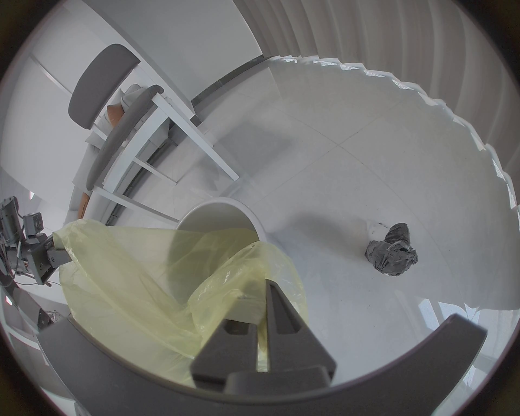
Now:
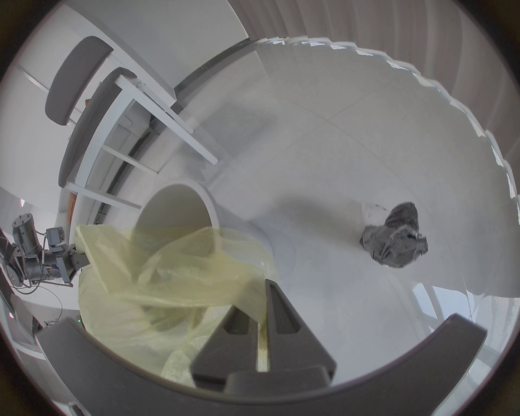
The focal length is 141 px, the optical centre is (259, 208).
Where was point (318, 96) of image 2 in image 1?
[330, 121]
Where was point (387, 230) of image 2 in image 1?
[386, 244]
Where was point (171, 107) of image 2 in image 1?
[191, 120]
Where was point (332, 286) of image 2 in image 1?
[340, 293]
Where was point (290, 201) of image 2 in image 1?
[305, 218]
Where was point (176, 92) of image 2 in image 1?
[193, 105]
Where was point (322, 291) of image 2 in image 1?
[331, 297]
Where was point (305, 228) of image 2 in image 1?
[317, 242]
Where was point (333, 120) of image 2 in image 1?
[344, 145]
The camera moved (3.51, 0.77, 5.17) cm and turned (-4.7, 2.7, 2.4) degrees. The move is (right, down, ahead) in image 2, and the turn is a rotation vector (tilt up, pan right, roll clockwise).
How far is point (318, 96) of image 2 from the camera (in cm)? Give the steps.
In image 1: (330, 121)
Lens distortion: too large to triangulate
Depth by eye ≈ 42.8 cm
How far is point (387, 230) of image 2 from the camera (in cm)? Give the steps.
In image 1: (386, 244)
Lens distortion: too large to triangulate
Depth by eye ≈ 14.5 cm
